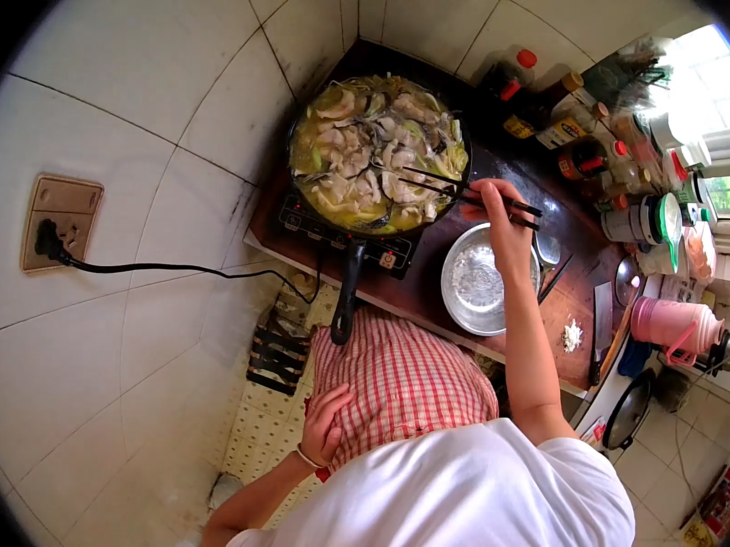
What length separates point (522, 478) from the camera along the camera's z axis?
166mm

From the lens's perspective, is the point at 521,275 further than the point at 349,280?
No

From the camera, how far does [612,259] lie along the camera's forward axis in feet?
1.92

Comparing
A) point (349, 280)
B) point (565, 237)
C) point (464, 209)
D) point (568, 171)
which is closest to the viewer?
point (464, 209)

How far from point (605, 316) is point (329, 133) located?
858 mm

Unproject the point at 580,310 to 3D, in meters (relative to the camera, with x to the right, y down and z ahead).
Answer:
(0.596, 0.095, 0.603)

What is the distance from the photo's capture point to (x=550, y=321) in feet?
2.00

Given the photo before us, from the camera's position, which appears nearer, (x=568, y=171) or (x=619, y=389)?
(x=568, y=171)

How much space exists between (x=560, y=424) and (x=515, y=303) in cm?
17.0

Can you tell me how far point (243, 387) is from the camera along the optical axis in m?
1.34

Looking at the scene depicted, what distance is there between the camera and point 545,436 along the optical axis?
0.790 ft

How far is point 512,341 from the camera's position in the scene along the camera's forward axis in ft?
1.07

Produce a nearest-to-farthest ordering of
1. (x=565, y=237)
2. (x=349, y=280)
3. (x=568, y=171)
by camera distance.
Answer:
(x=349, y=280) → (x=568, y=171) → (x=565, y=237)

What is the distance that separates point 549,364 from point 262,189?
24.92 inches

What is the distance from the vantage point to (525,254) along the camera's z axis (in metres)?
0.29

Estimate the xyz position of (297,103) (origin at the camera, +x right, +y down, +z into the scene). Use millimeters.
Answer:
(-146, -364, 507)

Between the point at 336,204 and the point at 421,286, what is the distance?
268 mm

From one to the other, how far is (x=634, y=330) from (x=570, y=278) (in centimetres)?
38.6

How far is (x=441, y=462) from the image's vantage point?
0.668 feet

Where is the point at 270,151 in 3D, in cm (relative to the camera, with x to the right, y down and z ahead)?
(-20.0, -26.0, 53.0)

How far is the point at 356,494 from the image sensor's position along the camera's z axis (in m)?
0.19

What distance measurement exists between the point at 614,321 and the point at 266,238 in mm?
1028
